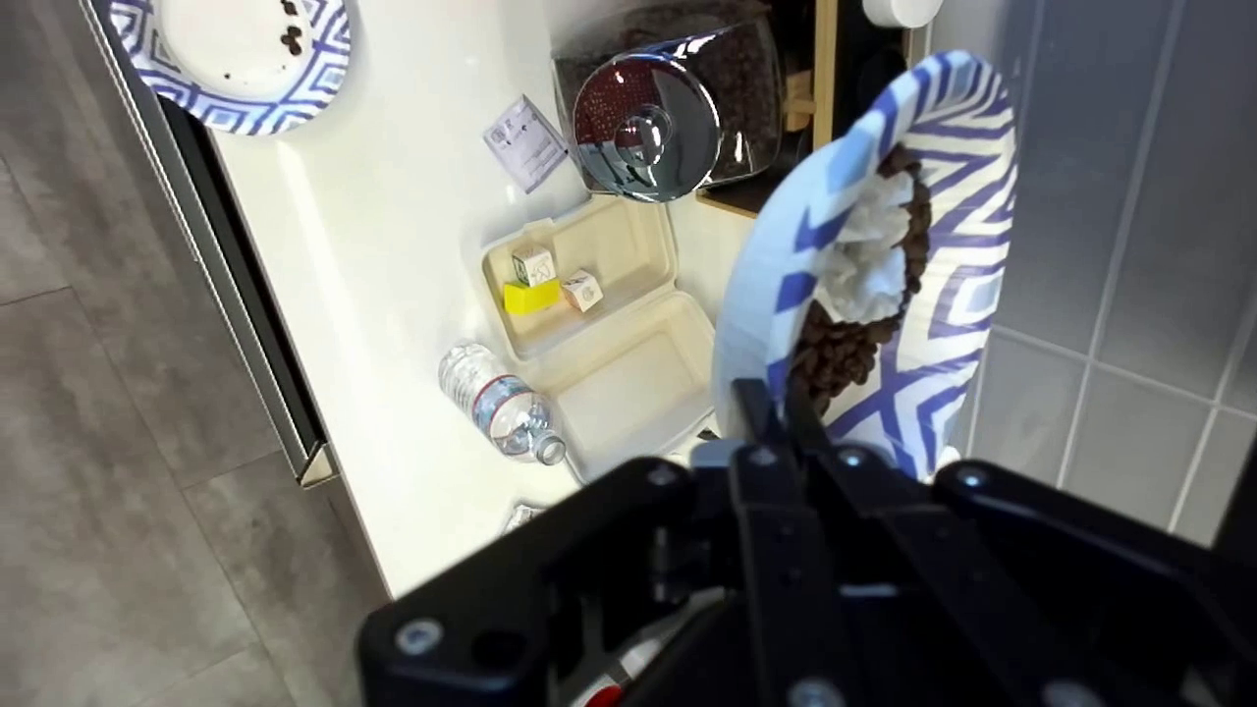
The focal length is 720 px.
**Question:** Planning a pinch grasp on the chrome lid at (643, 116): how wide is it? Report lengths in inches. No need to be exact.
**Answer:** 5

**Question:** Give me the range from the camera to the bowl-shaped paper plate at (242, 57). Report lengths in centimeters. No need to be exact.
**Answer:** 55

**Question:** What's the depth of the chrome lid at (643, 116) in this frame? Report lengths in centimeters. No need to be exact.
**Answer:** 60

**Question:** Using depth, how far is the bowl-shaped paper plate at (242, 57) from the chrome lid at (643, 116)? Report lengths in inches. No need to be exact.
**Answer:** 12

